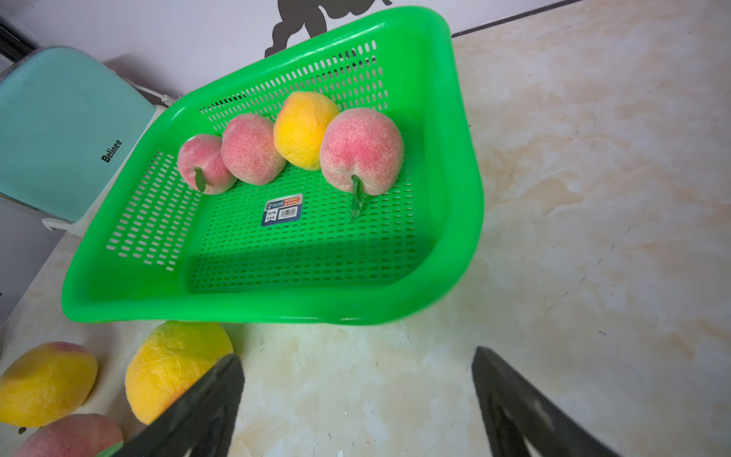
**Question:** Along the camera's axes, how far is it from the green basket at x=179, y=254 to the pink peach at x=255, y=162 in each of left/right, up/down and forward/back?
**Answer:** Right: 113 millimeters, up: 103 millimeters, back: 36 millimeters

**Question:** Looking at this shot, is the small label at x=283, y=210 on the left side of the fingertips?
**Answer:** Yes

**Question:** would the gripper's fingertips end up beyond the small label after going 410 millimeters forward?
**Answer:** Yes

